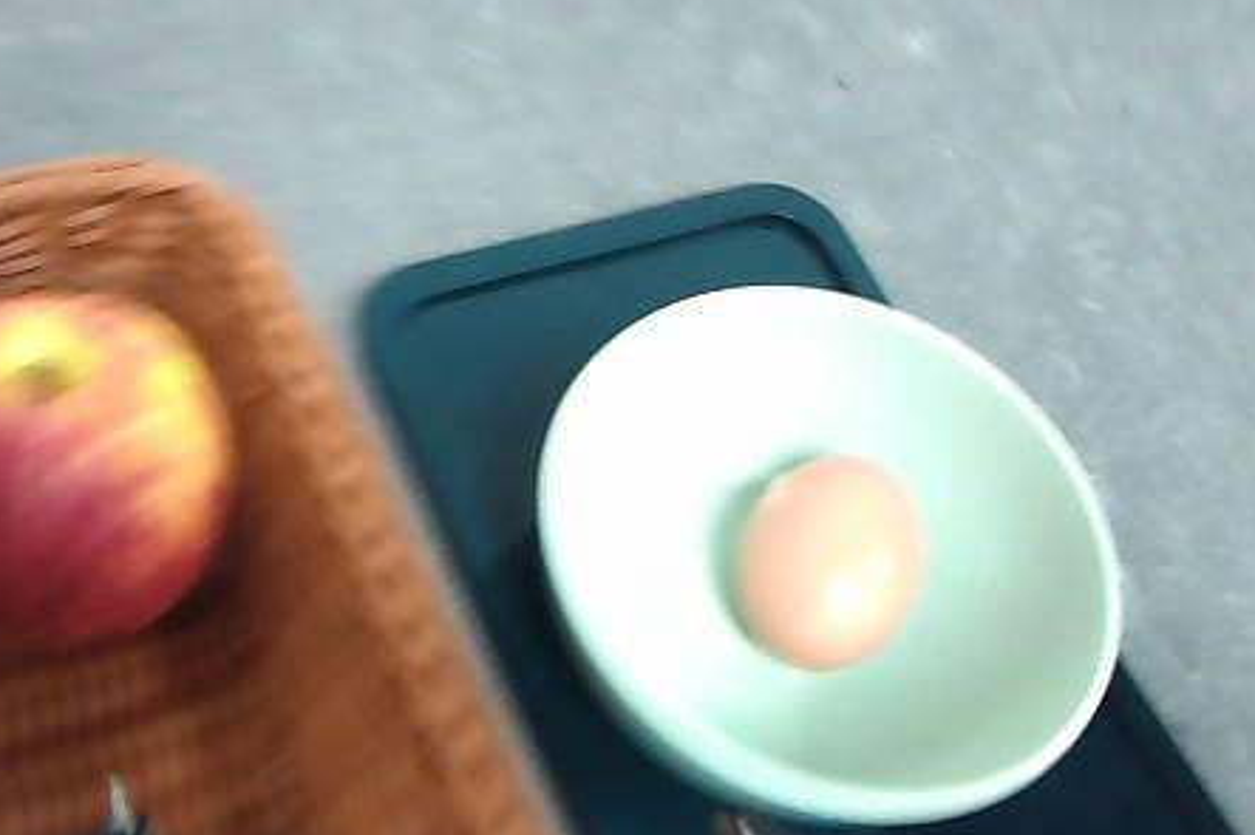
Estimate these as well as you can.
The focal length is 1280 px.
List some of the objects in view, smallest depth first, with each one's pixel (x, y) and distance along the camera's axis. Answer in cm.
1. light green bowl: [652, 462]; 34.6 cm
2. brown egg: [834, 550]; 35.3 cm

